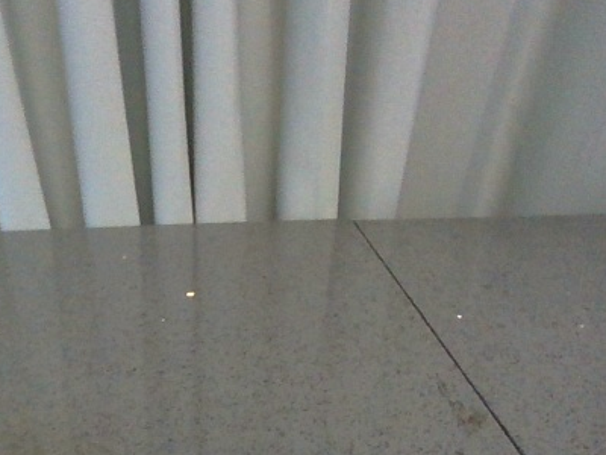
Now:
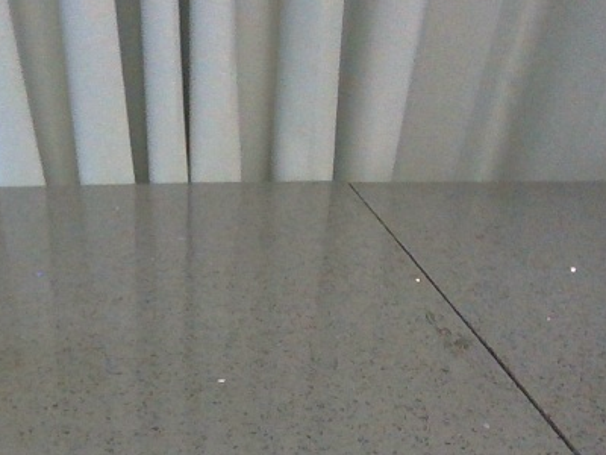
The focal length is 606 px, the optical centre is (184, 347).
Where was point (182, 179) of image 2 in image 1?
[187, 220]
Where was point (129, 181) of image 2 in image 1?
[134, 222]
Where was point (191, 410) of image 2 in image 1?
out of view
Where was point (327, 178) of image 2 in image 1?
[333, 216]
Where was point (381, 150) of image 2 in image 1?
[385, 187]
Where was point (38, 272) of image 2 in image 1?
[50, 337]
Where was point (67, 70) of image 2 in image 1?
[70, 114]
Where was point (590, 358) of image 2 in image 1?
[602, 436]
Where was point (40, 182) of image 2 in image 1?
[45, 225]
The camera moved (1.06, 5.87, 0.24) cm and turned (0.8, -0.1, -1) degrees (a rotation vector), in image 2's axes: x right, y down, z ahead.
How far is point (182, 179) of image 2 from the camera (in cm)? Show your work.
Match in image 1: (187, 220)
Lens distortion: small
Corrected for the turn = (187, 220) rotated by (-0.8, 0.1, 1) degrees = (190, 229)
Disparity in y = 229 - 179 = 50 px
Pixels from centre = 229 - 347 = -118 px
Depth = (focal length * move down - pixels from centre * move ahead) / disparity = (606 * 5.87 - (-118) * 0.24) / 50 = (3557.22 - (-28.32)) / 50 = 3585.54 / 50 = 71.7 cm
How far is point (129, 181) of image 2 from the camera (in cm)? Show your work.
Match in image 1: (134, 222)
Lens distortion: small
Corrected for the turn = (134, 222) rotated by (-0.8, 0.1, 1) degrees = (137, 230)
Disparity in y = 230 - 181 = 49 px
Pixels from centre = 230 - 347 = -117 px
Depth = (focal length * move down - pixels from centre * move ahead) / disparity = (606 * 5.87 - (-117) * 0.24) / 49 = (3557.22 - (-28.08)) / 49 = 3585.3 / 49 = 73.2 cm
